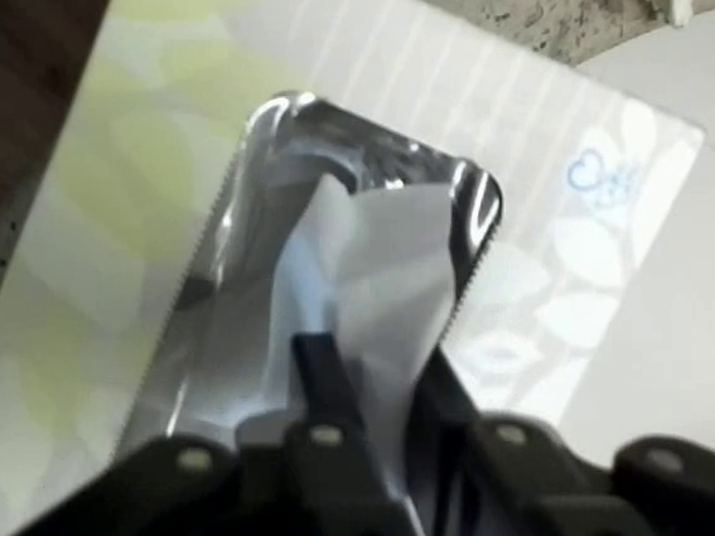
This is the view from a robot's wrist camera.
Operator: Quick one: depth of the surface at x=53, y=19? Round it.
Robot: 1.05 m, roughly.
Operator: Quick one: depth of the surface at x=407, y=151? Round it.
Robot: 0.18 m, roughly.
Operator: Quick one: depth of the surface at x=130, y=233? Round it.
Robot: 0.17 m, roughly.
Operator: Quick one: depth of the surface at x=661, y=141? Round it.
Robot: 0.19 m, roughly.
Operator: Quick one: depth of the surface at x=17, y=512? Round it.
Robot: 0.18 m, roughly.
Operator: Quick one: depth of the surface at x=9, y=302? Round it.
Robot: 0.17 m, roughly.
